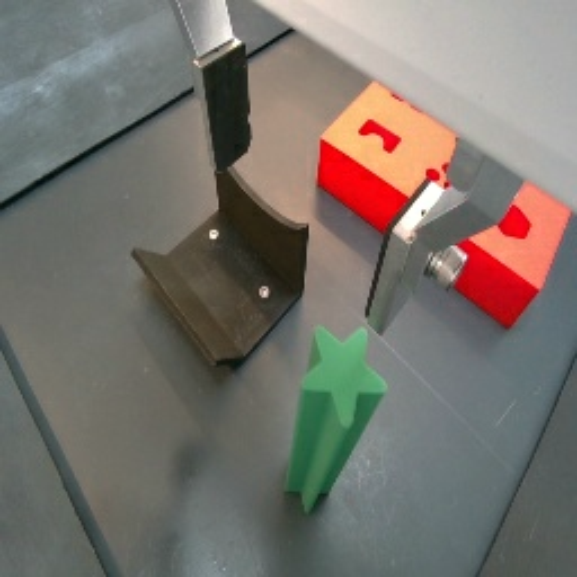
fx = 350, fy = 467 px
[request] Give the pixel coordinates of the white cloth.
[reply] I'd need a view that shows the white cloth, and this one doesn't.
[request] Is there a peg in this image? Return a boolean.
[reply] true
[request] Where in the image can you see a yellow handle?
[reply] The camera can't see the yellow handle from here.
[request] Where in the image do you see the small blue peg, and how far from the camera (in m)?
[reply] The camera can't see the small blue peg from here.
